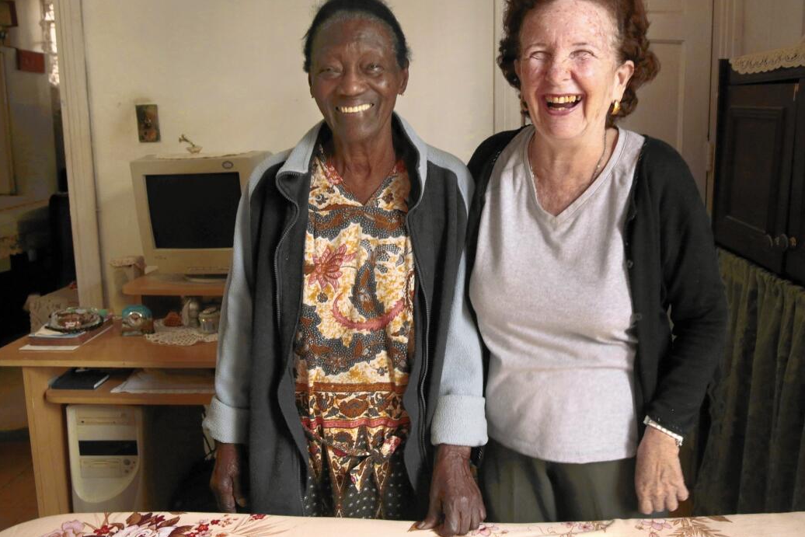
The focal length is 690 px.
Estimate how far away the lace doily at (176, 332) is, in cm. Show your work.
Opposite edges: (154, 331), (215, 341)
True size: about 18.5 cm
Size in the image = sqrt((215 - 154)^2 + (341 - 331)^2) = 62 px
Distance = focal length * true size / size in the image = 690 * 18.5 / 62 = 205.9 cm
